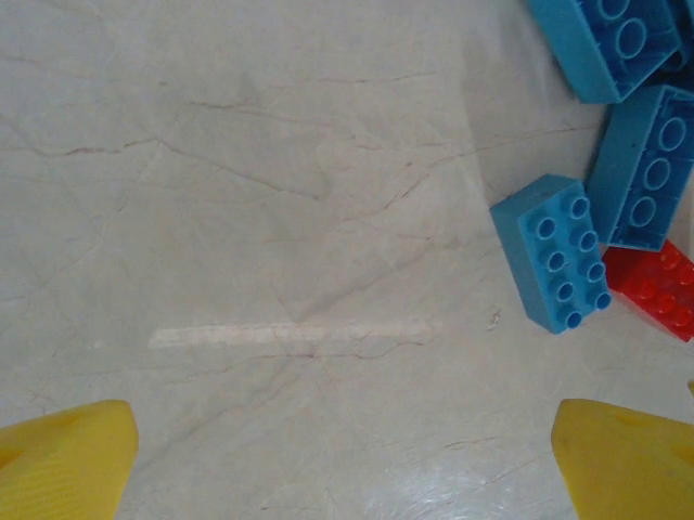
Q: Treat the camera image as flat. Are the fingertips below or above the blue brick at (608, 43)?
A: below
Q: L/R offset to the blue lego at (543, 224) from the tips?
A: right: 3.2 in
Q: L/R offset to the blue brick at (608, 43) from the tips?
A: right: 3.8 in
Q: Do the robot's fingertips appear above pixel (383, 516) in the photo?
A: yes
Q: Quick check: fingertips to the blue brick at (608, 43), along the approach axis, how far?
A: 4.0 in
